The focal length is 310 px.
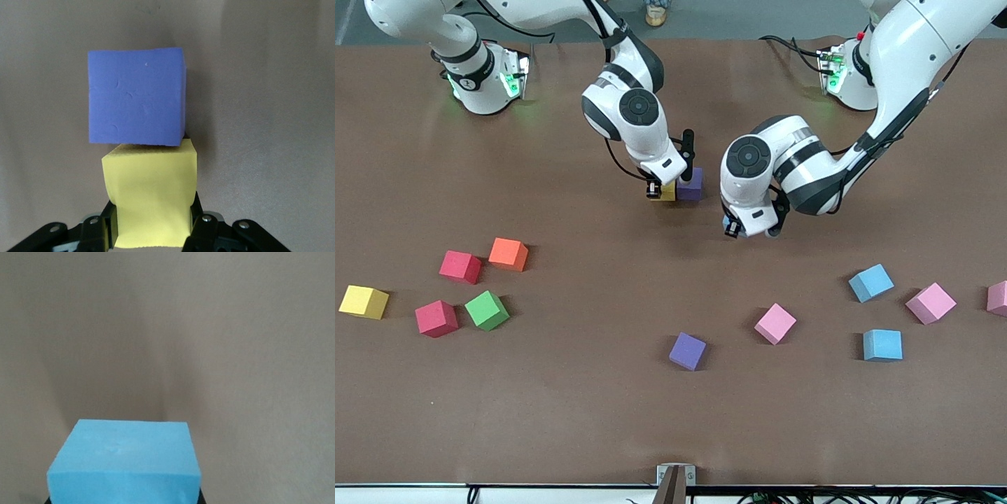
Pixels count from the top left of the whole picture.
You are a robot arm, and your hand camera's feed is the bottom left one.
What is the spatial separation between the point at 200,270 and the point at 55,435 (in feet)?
0.51

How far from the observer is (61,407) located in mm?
226

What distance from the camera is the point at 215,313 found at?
20.8 cm

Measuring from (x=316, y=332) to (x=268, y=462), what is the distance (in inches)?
3.55

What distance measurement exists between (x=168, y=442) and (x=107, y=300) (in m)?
0.12

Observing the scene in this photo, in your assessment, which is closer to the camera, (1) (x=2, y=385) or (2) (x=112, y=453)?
(2) (x=112, y=453)

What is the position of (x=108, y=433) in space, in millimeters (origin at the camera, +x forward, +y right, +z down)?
(144, -28, 26)

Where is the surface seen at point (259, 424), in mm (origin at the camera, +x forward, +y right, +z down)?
(212, 62, 31)

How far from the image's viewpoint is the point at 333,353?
0.20 metres

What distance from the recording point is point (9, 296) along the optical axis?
223mm

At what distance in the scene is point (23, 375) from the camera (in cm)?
22.7

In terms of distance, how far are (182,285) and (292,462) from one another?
0.456 ft

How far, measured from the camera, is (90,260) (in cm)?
21.4

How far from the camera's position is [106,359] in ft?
0.72

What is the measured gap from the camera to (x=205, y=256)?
0.21m

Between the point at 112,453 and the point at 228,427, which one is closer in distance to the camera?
the point at 112,453
